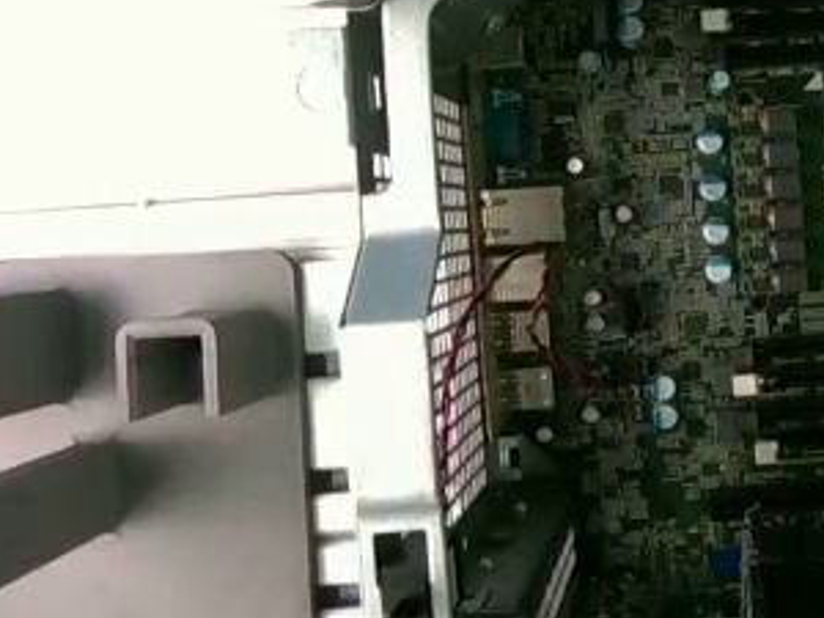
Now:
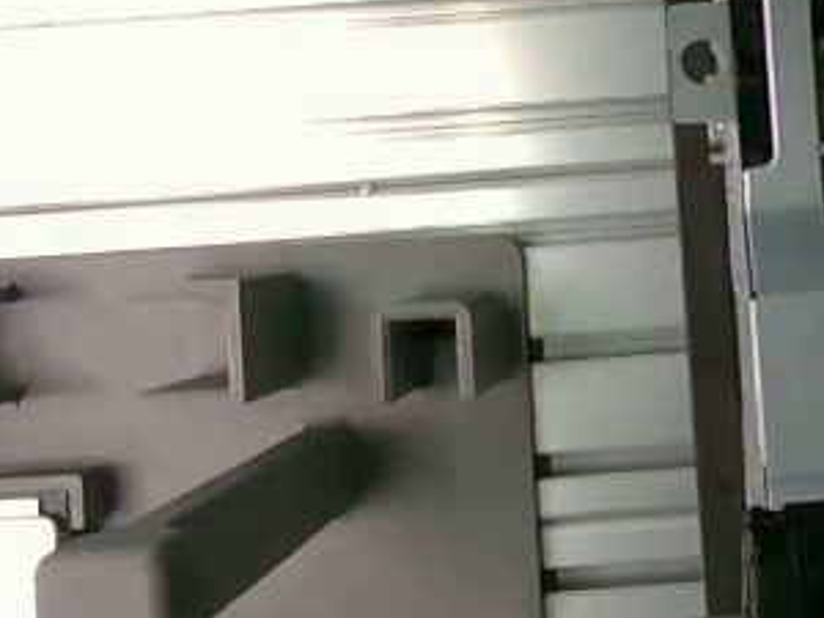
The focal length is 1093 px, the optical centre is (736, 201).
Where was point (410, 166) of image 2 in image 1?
[183, 181]
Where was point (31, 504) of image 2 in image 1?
out of view
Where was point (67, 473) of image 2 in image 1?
out of view
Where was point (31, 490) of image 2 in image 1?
out of view
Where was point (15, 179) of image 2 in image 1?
out of view
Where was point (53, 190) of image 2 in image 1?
out of view
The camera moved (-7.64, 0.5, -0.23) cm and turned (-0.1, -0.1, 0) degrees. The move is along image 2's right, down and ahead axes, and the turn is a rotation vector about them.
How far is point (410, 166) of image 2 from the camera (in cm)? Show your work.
Match in image 1: (183, 181)
Lens distortion: small
With the camera's turn undone = (183, 181) rotated by (0.1, 0.1, 0) degrees = (185, 179)
Disparity in x = 185 - 410 = -225 px
Pixels from centre = 185 - 736 = -551 px
Depth = (focal length * move right - pixels from centre * move ahead) / disparity = (1093 * (-7.64) - (-551) * (-0.23)) / (-225) = (-8350.52 - 126.73) / (-225) = -8477.25 / (-225) = 37.7 cm
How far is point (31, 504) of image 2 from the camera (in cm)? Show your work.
Match in image 1: out of view, so can't triangulate
Depth by eye ≈ 34.9 cm
